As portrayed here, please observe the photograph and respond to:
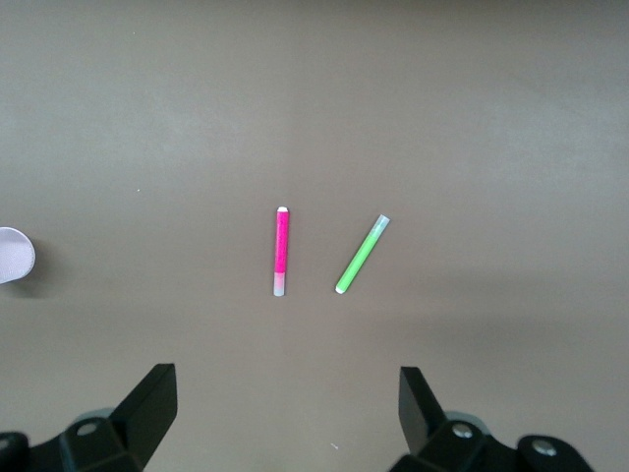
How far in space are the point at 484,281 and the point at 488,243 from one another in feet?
0.19

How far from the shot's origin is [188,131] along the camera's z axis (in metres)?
0.55

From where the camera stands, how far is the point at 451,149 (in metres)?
0.55

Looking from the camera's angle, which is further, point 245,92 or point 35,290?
point 35,290

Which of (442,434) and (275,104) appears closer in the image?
(442,434)

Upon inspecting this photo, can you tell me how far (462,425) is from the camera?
0.346 ft

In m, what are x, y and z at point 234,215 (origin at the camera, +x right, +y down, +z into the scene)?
(-0.123, -0.032, 0.567)

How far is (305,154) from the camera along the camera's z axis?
552 millimetres

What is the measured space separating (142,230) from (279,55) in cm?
32.6

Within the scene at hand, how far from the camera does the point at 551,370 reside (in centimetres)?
58.7

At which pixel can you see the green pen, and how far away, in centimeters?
[362,255], 55.9 centimeters

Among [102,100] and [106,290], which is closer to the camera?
[102,100]

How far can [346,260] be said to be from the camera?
57.1 cm

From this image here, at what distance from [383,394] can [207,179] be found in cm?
42.9

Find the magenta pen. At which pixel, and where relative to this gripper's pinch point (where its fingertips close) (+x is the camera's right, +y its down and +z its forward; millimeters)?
(282,251), offset (-40, -40, 395)

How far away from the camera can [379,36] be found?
0.53m

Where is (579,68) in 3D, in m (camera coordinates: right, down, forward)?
(0.368, -0.237, 0.528)

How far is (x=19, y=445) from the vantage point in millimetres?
100

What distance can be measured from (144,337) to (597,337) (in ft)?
2.30
